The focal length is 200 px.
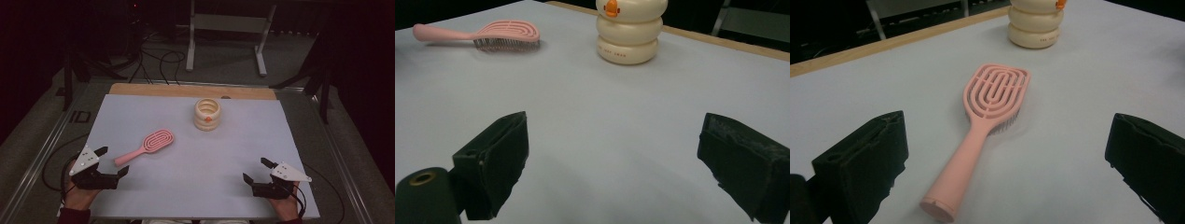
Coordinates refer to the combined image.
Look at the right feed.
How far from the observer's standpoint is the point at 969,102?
0.244 meters

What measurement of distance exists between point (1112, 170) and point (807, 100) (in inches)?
16.16

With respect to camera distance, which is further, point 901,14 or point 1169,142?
point 901,14

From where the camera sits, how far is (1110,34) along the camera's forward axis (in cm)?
43.3

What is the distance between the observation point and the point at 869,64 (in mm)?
361

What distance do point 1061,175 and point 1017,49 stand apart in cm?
26.7

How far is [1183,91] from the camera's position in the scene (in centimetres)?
29.9

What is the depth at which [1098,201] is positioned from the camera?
0.189 meters

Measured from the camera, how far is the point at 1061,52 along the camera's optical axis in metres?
0.384

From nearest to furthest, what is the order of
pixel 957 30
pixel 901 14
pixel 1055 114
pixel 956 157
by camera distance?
pixel 956 157, pixel 1055 114, pixel 957 30, pixel 901 14

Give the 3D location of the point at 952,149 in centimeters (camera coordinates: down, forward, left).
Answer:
(4.3, 23.2, 4.0)

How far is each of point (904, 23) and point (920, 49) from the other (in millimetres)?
1716

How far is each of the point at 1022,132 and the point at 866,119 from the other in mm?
203

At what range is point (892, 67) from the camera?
35.3cm

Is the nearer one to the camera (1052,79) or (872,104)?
(872,104)

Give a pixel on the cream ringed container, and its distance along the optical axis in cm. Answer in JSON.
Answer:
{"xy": [1035, 23], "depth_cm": 35.3}

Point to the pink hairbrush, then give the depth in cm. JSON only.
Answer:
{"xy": [984, 126], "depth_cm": 22.4}

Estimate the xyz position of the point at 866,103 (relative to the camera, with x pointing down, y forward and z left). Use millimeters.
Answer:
(-13, 288, 172)

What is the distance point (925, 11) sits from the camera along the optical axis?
6.114 feet
